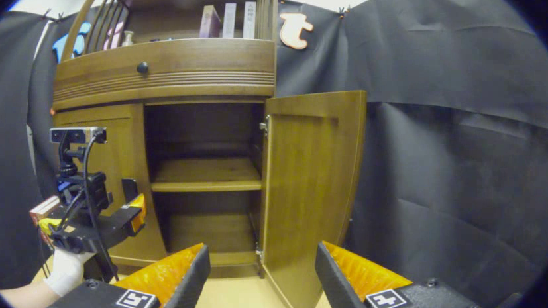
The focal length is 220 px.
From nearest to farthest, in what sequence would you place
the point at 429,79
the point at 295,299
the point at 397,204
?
1. the point at 295,299
2. the point at 429,79
3. the point at 397,204

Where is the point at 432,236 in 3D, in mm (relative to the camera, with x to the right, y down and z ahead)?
(650, 361, 606)

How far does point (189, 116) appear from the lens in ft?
2.519

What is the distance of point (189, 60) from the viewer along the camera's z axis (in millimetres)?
384

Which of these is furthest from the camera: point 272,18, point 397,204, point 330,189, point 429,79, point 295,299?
point 397,204

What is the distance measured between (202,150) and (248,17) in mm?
609

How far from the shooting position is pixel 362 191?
1081 millimetres

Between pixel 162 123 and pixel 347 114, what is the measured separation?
74.2 cm

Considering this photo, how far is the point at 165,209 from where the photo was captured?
0.809 metres

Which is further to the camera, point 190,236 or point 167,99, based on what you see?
point 190,236

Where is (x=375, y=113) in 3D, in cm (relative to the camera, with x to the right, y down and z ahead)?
(50.9, -23.5, 95.2)

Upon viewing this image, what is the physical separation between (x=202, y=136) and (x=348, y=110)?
0.690 m

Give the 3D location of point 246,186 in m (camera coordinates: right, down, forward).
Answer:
(-0.064, 0.087, 0.486)

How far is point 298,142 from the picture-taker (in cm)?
32.9

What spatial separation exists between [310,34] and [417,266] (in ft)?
4.708

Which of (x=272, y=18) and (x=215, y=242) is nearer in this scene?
(x=272, y=18)

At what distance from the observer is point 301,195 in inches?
12.78

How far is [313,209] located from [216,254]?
0.463m

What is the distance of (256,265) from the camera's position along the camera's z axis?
22.06 inches

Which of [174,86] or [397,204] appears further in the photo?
[397,204]

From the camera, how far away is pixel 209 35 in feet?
1.891

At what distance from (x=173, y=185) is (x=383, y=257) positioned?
99.1 cm

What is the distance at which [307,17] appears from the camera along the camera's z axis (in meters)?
0.998
